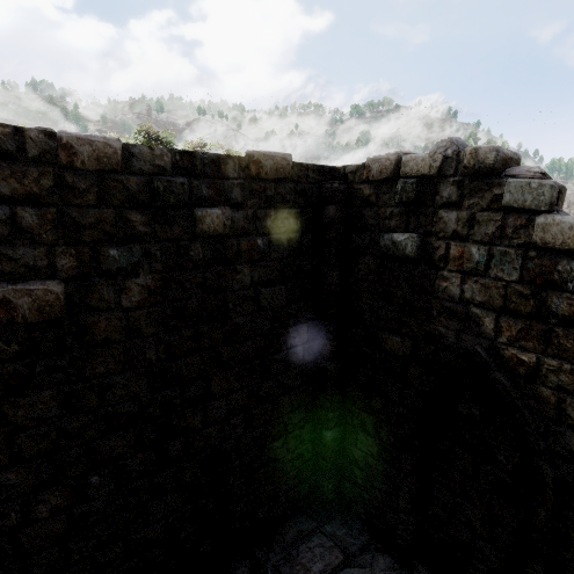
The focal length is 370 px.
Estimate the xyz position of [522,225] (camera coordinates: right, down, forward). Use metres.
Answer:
(2.95, -0.77, 4.56)

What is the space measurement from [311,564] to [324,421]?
2331 millimetres

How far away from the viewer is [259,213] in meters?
5.74

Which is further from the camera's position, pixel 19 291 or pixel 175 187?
pixel 175 187

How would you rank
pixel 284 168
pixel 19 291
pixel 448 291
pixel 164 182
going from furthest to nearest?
pixel 284 168 > pixel 448 291 > pixel 164 182 > pixel 19 291

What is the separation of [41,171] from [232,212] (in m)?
2.35

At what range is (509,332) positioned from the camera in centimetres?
483

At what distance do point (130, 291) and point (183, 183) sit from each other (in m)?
1.52

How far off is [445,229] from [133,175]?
14.0ft

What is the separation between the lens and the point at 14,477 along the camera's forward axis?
4.30 metres

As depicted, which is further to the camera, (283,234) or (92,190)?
(283,234)

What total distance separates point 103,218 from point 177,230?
3.00ft

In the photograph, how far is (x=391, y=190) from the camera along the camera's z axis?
5.93 metres

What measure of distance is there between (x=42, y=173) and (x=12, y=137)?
1.28 feet

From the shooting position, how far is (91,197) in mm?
4179

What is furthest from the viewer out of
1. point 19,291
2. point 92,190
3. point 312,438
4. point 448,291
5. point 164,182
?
point 312,438

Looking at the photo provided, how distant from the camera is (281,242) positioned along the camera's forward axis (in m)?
6.15

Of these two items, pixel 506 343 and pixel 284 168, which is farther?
pixel 284 168

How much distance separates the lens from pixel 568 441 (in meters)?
4.45

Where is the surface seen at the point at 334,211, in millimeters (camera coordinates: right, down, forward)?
(833, -1320, 6411)

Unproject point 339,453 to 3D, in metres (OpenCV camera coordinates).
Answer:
(1.06, 3.37, 7.60)

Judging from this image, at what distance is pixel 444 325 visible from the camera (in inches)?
216

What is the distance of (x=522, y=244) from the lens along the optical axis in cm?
458
